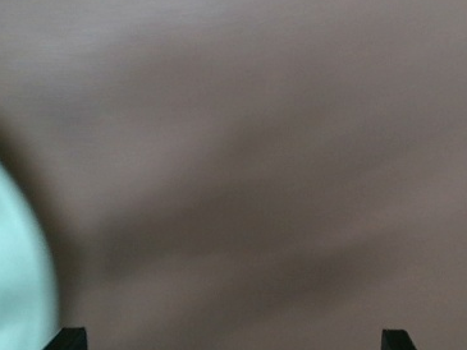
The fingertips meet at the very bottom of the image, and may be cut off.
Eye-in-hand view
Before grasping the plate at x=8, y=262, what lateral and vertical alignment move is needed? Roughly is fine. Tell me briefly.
Approximately 10 centimeters to the left and 1 centimeter up.
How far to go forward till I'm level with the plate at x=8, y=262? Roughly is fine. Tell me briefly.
About 5 centimeters.
